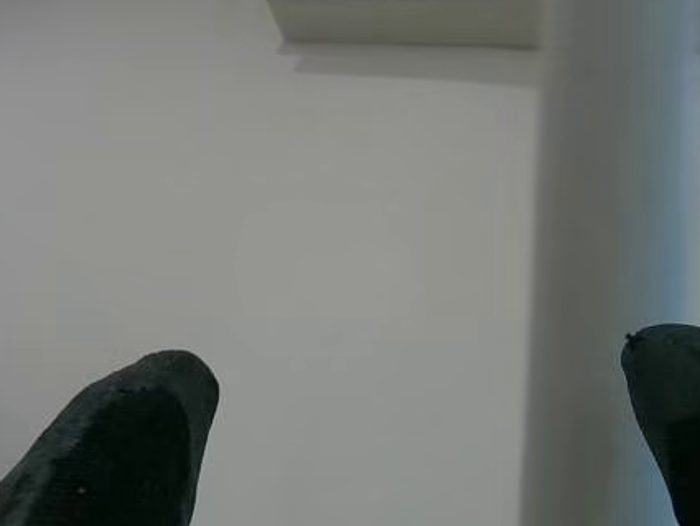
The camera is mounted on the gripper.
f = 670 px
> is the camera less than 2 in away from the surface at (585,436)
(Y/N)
N
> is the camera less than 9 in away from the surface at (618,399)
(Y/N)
Y
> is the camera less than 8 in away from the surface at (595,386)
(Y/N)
Y
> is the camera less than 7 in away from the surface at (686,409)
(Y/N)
Y
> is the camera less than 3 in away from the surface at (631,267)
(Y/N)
N
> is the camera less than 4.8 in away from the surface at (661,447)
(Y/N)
Y
